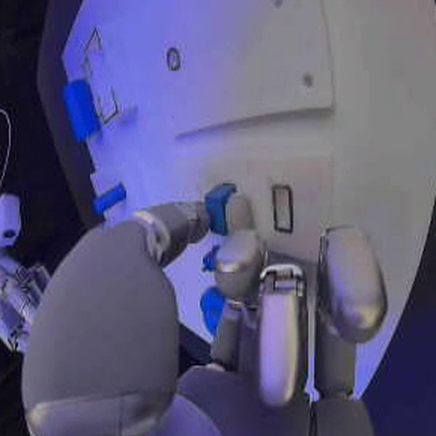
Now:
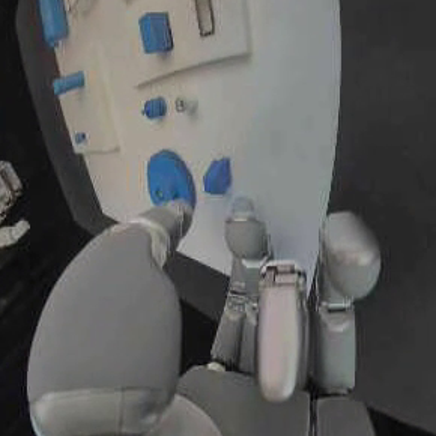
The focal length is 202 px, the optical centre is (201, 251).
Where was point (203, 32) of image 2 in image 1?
[279, 226]
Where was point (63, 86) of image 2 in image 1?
[105, 204]
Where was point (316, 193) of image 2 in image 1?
[365, 358]
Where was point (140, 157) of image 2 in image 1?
[191, 279]
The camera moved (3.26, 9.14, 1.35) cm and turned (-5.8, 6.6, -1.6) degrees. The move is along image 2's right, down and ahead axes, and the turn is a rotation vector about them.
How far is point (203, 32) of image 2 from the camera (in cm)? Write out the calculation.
Match in image 1: (279, 226)
Lens distortion: too large to triangulate
Depth ≈ 10.5 cm
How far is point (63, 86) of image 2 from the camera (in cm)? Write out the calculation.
Match in image 1: (105, 204)
Lens distortion: too large to triangulate
Depth ≈ 17.6 cm
